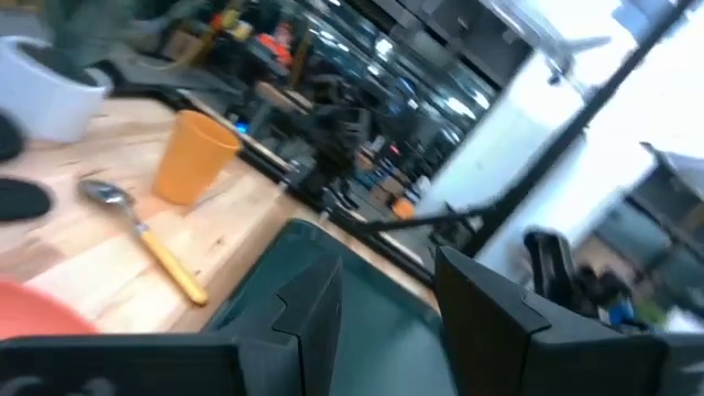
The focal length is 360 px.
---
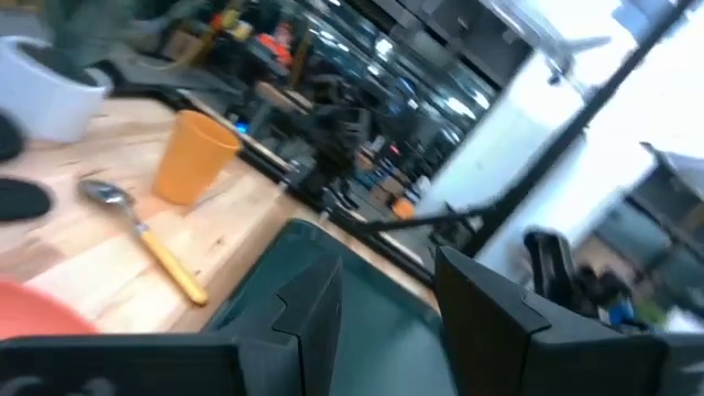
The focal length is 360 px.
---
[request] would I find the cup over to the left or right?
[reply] left
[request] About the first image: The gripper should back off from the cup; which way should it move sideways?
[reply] right
